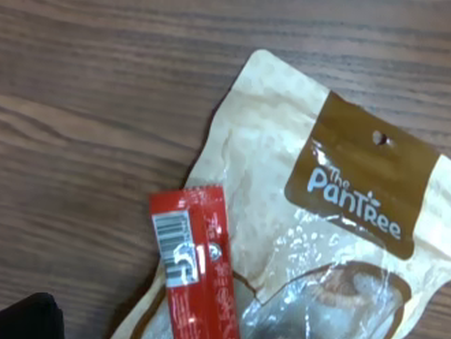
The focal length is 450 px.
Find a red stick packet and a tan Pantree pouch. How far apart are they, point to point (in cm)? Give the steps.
Red stick packet: pixel (198, 305), depth: about 19.3 cm
Tan Pantree pouch: pixel (357, 211), depth: about 20.6 cm
Offset across the image: about 8.1 cm
Depth offset = 20.6 - 19.3 = 1.3 cm
Distance = sqrt(offset across the image^2 + depth offset^2) = sqrt(8.1^2 + 1.3^2) = 8.2 cm
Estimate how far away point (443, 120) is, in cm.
23.9
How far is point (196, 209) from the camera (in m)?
0.200
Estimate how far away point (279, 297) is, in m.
0.207
